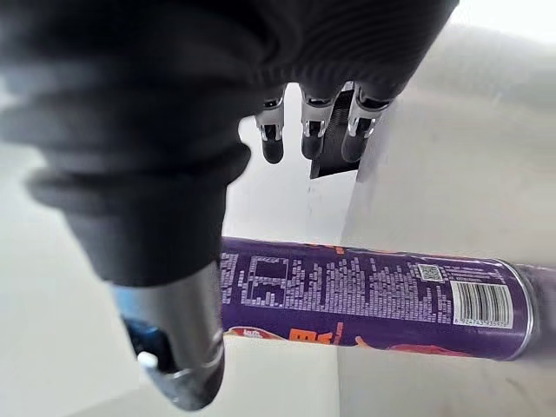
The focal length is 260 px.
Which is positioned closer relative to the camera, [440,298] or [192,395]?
[192,395]

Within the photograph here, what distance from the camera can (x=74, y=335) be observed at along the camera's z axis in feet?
2.27

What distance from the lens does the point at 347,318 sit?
126mm

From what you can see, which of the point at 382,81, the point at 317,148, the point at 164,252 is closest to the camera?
the point at 164,252

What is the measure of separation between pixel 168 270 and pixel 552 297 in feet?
0.68

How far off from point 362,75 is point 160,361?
0.10 meters

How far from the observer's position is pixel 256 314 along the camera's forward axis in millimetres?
128

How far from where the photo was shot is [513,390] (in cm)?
18.9

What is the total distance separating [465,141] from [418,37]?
0.27 meters

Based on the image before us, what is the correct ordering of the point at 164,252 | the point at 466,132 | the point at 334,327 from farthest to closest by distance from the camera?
1. the point at 466,132
2. the point at 334,327
3. the point at 164,252

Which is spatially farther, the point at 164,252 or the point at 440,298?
the point at 440,298

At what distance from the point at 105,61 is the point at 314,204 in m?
0.85

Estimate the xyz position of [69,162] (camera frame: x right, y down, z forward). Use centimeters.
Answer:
(-3.7, -1.0, 4.8)

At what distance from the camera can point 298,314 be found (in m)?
0.13

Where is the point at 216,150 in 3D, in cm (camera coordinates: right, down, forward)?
(-1.1, -1.4, 5.5)

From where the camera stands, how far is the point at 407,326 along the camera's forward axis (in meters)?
0.13

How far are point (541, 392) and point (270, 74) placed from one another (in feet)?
0.83

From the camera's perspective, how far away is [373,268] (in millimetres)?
139

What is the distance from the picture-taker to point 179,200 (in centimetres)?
5.5

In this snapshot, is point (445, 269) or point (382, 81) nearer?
point (382, 81)

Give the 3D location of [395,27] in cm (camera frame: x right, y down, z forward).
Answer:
(3.0, -4.6, 6.3)

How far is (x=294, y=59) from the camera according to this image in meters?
0.07

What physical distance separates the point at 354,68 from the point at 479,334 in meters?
0.14
